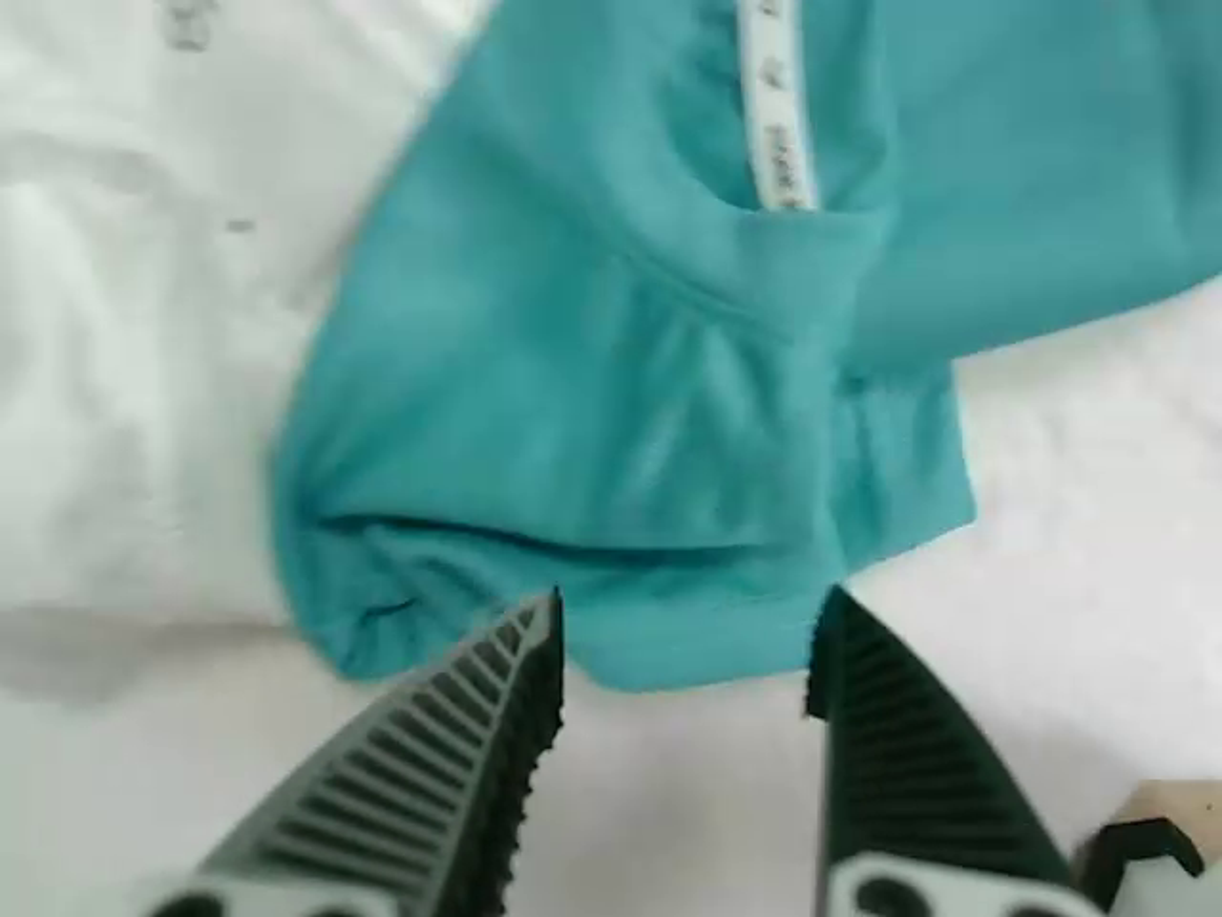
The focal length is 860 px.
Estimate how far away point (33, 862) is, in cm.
29.4
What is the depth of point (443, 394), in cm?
19.2
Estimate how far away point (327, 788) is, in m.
0.090
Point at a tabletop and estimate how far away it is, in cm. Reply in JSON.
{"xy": [1070, 554], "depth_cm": 18.0}
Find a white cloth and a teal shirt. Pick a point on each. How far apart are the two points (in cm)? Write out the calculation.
White cloth: at (115, 287), depth ≈ 18.1 cm
Teal shirt: at (631, 383), depth ≈ 18.7 cm
Gap across the image ≈ 10.9 cm
Depth gap = 18.7 − 18.1 = 0.6 cm
Total distance = √(gap across the image² + depth gap²) = √(10.9² + 0.6²) = 10.9 cm
